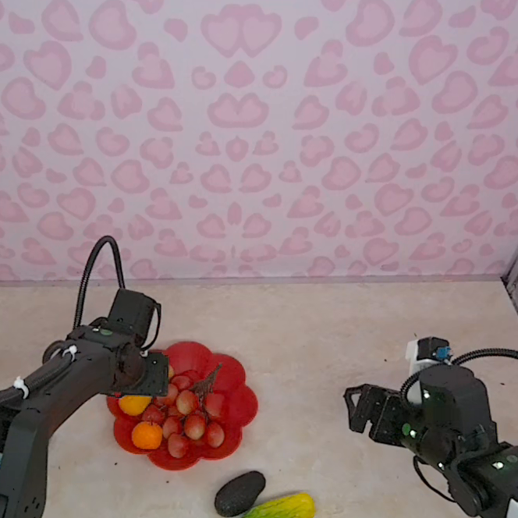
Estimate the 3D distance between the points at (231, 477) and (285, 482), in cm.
9.4
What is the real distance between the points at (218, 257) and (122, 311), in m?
0.467
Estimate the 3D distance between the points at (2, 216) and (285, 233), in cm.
56.1
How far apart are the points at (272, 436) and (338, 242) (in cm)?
44.2
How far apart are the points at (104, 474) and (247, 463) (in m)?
0.237
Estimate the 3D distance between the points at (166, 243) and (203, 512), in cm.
54.9
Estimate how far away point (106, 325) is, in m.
0.797
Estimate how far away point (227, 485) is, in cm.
90.2
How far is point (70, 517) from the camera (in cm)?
91.2
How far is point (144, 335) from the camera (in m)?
0.825
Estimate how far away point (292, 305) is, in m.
1.202
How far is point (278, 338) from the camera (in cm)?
114.0
